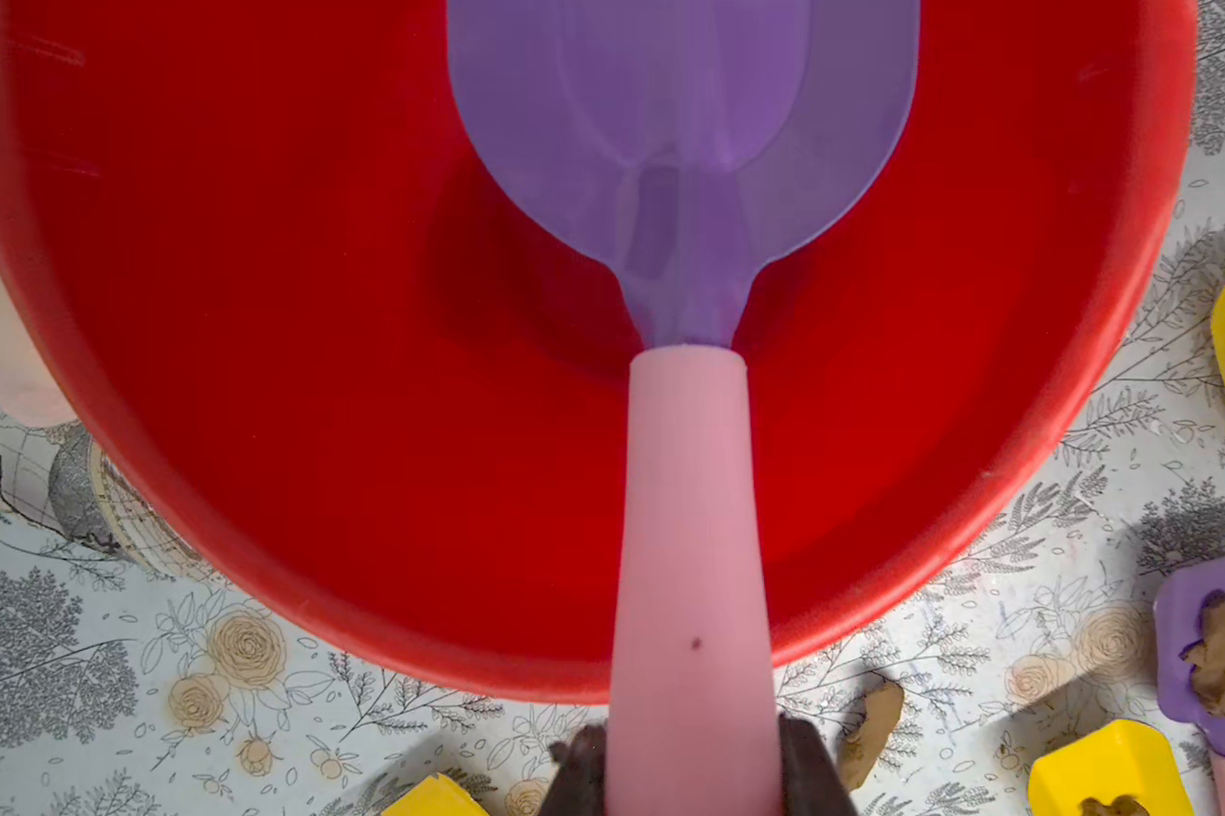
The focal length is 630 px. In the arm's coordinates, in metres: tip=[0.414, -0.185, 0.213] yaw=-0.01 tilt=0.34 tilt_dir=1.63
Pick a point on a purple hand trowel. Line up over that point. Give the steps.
Purple hand trowel: pixel (682, 54)
Going straight down, the gripper lands at: (687, 749)
Gap right in the picture ≈ -0.001 m
Gap up in the picture ≈ 0.100 m
Picture right, in the arm's axes = (cos(yaw), sin(yaw)) = (cos(-0.01), sin(-0.01)) = (1.000, -0.010)
Picture up, in the arm's axes = (-sin(yaw), cos(yaw)) = (0.010, 1.000)
Move = gap right · picture right + gap up · picture up = -0.001 · (1.000, -0.010) + 0.100 · (0.010, 1.000) = (0.000, 0.100) m
Goal = tip + move = (0.414, -0.185) + (0.000, 0.100) = (0.414, -0.085) m
Length of the move = √(0.000² + 0.100²) = 0.100 m
Already lined up (within 0.02 m)? 0.100 ≥ 0.02, so no
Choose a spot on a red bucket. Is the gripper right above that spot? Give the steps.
Red bucket: pixel (215, 266)
Going straight down, the gripper lands at: (687, 749)
Gap right in the picture ≈ -0.106 m
Gap up in the picture ≈ 0.071 m
Picture right, in the arm's axes = (cos(yaw), sin(yaw)) = (cos(-0.01), sin(-0.01)) = (1.000, -0.010)
Picture up, in the arm's axes = (-sin(yaw), cos(yaw)) = (0.010, 1.000)
Move = gap right · picture right + gap up · picture up = -0.106 · (1.000, -0.010) + 0.071 · (0.010, 1.000) = (-0.105, 0.072) m
Goal = tip + move = (0.414, -0.185) + (-0.105, 0.072) = (0.309, -0.113) m
Length of the move = √((-0.105)² + 0.072²) = 0.127 m
Lined up (within 0.02 m)? 0.127 ≥ 0.02, so no
